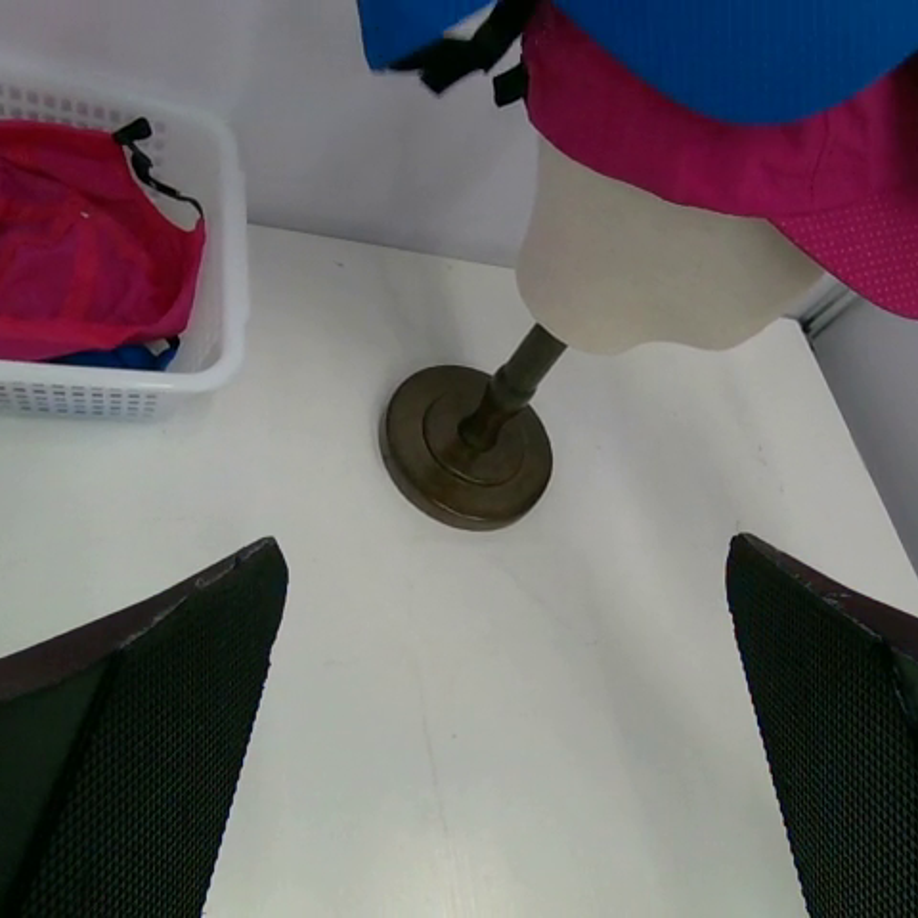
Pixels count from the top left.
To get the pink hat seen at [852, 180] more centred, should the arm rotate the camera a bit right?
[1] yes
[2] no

1

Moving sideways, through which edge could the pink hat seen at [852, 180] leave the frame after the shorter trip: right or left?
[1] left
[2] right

2

